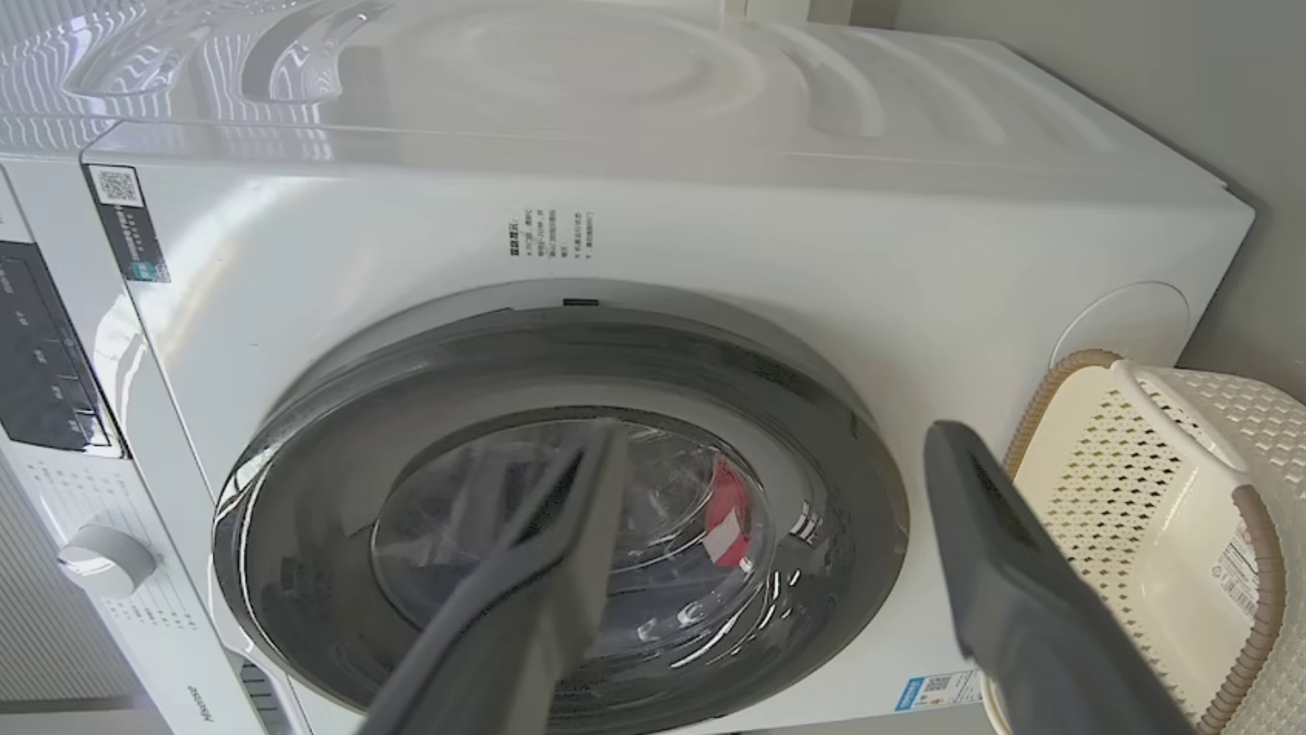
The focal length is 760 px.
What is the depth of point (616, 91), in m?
0.559
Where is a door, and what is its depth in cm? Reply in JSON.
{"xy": [846, 505], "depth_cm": 55.6}
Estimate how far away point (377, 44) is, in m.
0.595
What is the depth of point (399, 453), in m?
0.491
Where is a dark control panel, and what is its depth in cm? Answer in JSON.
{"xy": [10, 337], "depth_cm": 43.1}
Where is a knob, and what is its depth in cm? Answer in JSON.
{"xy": [107, 561], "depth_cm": 51.3}
